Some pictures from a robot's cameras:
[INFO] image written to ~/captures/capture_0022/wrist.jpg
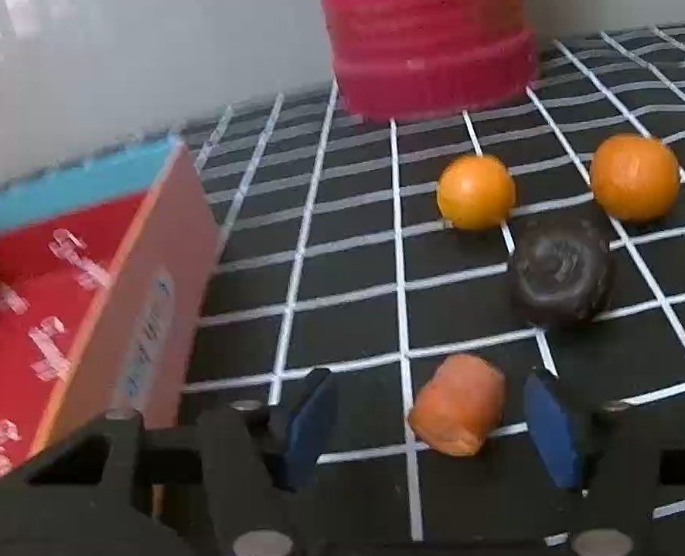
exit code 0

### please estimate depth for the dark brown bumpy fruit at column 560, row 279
17.9 cm.

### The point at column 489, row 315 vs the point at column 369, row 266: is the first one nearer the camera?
Yes.

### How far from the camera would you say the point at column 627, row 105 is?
30.9 cm.

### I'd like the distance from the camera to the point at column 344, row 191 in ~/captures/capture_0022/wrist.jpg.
31.0 cm.

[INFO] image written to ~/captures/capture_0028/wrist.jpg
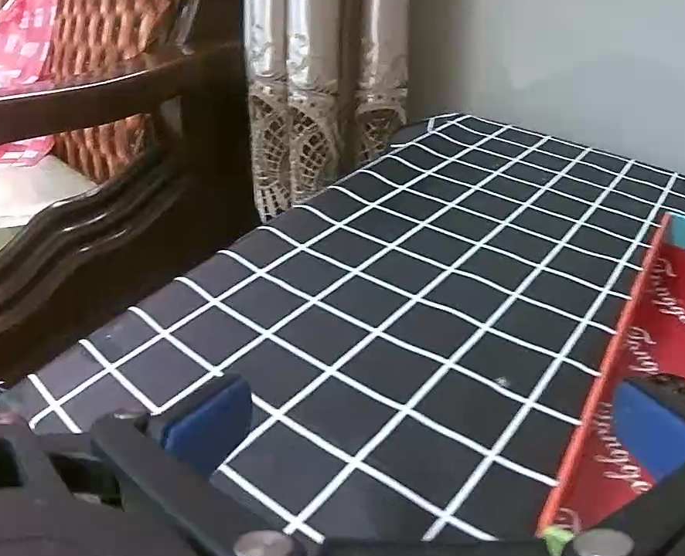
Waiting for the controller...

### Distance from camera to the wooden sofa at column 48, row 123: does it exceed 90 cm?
No.

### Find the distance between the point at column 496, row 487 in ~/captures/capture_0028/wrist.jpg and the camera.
22.9 cm.

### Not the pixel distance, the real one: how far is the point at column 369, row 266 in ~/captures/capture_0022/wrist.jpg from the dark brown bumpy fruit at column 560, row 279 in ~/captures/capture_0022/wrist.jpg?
9.2 cm.

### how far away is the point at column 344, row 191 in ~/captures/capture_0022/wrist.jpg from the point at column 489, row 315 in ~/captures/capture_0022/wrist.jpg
13.3 cm.

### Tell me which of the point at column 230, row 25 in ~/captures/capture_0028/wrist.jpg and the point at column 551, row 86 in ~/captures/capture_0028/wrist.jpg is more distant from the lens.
The point at column 230, row 25 in ~/captures/capture_0028/wrist.jpg.

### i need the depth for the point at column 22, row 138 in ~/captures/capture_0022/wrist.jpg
53.9 cm.

